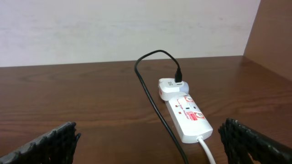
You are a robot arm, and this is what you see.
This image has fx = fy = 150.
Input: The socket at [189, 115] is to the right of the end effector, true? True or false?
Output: True
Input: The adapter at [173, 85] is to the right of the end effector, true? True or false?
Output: True
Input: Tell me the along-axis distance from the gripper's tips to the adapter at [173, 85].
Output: About 262 mm
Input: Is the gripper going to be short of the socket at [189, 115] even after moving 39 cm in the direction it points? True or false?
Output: False
